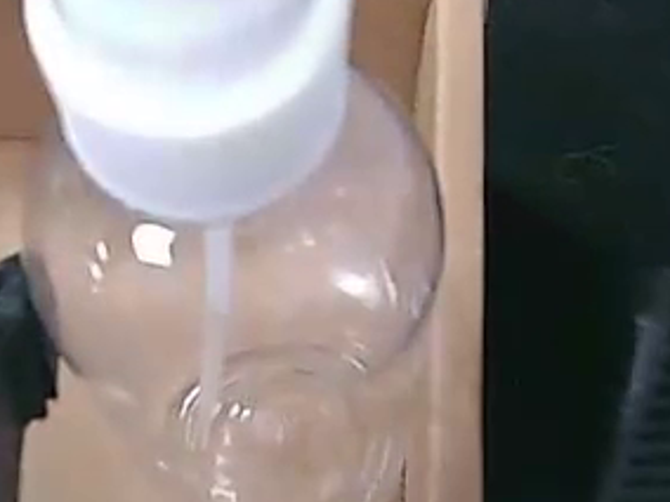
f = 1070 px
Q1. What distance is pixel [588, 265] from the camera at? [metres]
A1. 0.189

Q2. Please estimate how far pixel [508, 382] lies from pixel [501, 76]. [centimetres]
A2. 6.0

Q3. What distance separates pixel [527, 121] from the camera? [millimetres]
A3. 201

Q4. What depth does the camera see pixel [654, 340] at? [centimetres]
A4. 11.0

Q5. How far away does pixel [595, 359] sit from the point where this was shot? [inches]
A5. 7.2

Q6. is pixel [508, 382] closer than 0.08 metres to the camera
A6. No.

